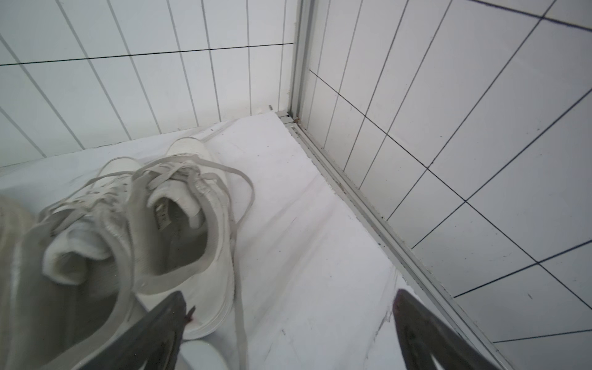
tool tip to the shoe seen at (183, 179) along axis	13.1 centimetres.
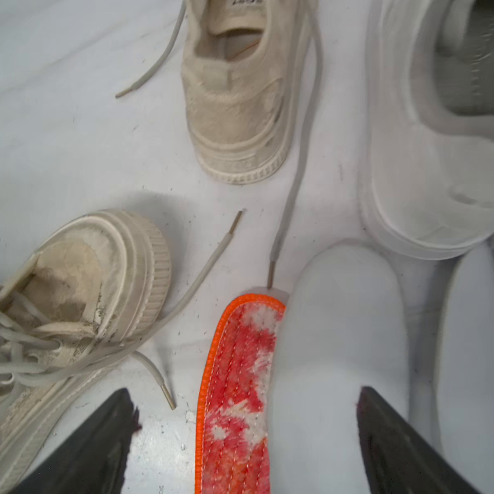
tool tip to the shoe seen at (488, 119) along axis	4.1 centimetres.
